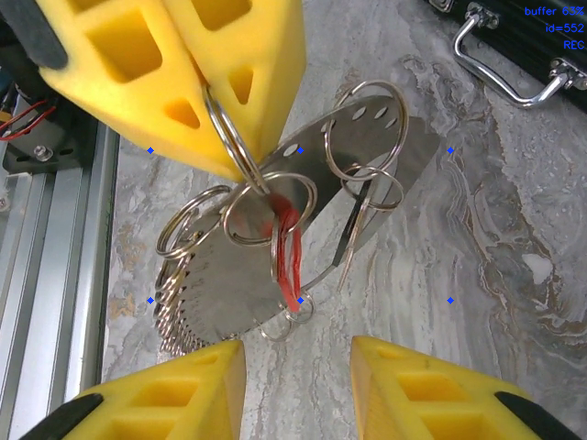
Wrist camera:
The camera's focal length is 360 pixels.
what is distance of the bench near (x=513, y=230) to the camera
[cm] 25.3
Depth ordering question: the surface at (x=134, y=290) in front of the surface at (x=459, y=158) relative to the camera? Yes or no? Yes.
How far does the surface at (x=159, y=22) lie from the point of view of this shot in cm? 6.2
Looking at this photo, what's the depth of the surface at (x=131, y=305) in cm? 23.9
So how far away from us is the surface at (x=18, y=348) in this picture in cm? 22.9
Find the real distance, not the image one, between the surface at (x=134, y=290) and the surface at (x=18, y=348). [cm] 7.9
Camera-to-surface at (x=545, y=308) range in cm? 22.6
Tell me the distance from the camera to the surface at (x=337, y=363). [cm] 21.6
